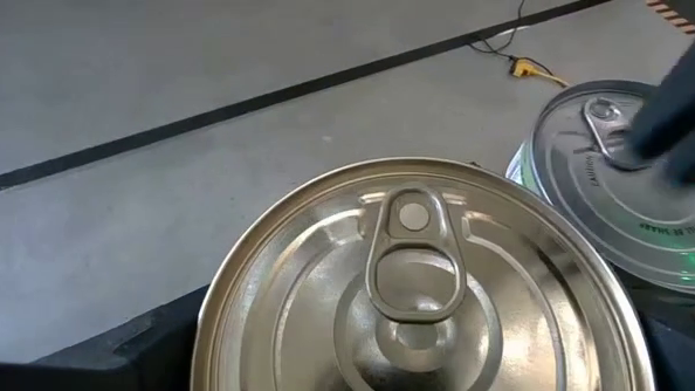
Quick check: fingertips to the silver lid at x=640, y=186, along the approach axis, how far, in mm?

30 mm

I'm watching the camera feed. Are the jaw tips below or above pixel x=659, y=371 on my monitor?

above

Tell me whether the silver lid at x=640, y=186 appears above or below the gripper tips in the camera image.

above

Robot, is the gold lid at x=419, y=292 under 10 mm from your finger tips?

no

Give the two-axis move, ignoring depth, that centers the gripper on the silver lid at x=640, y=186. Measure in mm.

right by 82 mm, up by 20 mm

